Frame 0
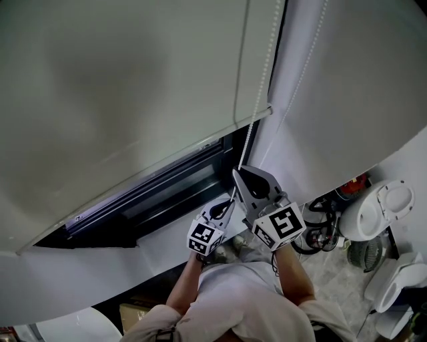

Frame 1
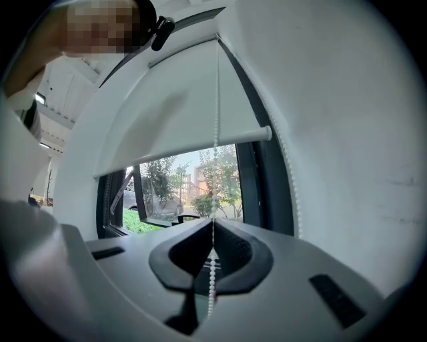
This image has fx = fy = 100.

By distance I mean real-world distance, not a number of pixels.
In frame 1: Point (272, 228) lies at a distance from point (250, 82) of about 0.371 m.
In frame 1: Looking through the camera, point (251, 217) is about 0.180 m away.
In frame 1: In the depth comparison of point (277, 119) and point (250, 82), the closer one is point (277, 119).
